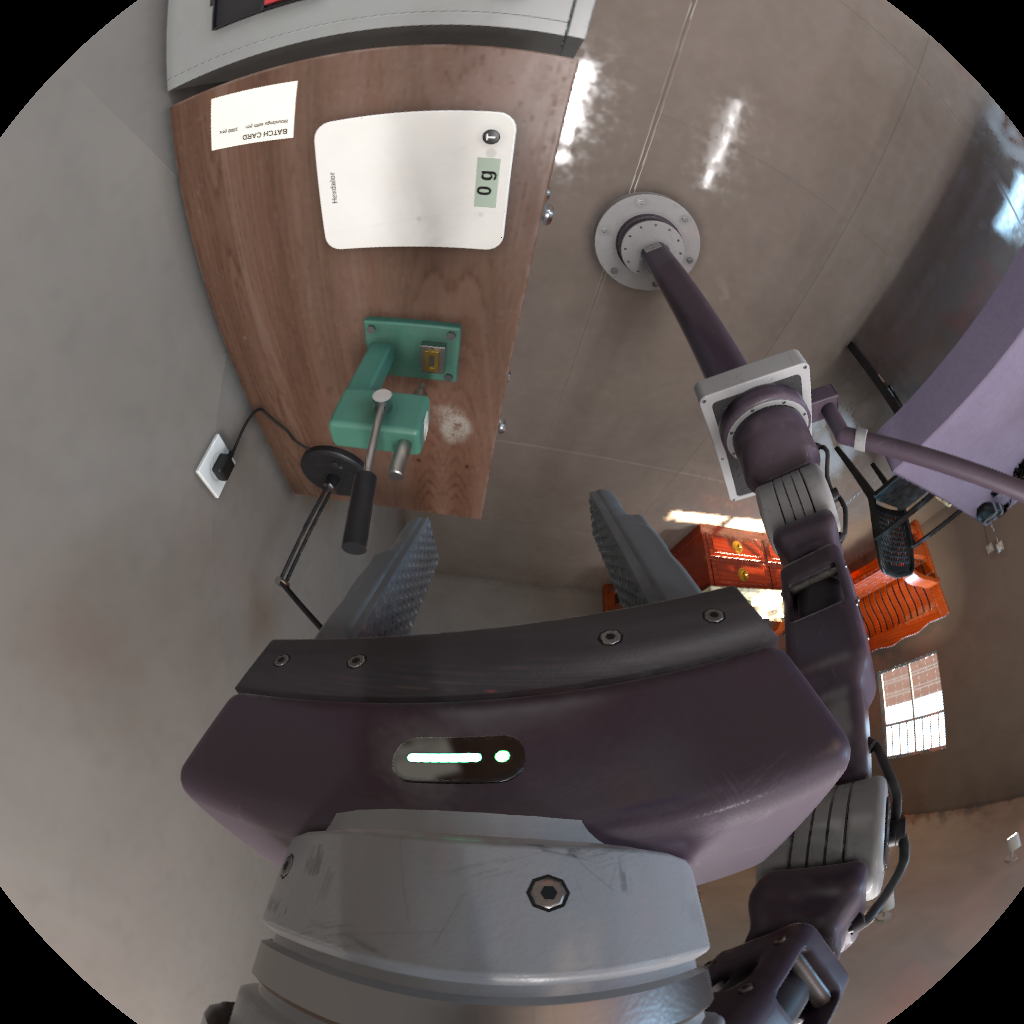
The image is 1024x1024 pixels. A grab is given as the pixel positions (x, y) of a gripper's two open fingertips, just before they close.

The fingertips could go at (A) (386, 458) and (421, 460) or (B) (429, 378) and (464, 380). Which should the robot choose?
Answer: A

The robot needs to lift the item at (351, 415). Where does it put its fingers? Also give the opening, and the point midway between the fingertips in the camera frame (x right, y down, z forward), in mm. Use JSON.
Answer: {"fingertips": [[378, 452], [426, 457]], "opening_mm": 56, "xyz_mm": [-122, -63, 411]}

